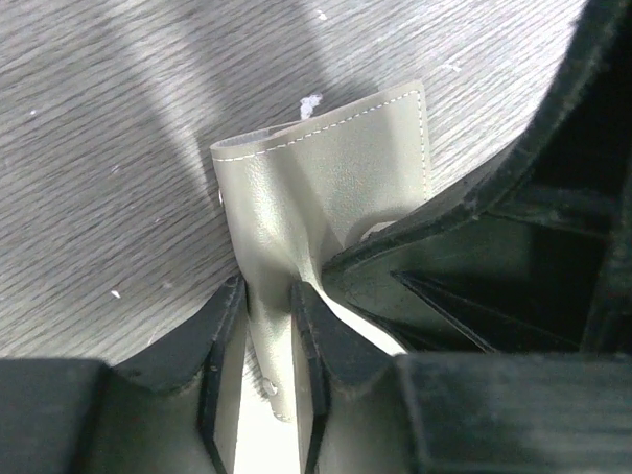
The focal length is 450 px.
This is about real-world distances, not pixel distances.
Euclidean distance pixel [231, 239] to pixel [431, 5] = 108 millimeters.
pixel [232, 354] z-depth = 120 millimeters.
sensor-to-pixel [358, 425] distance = 48 millimeters.
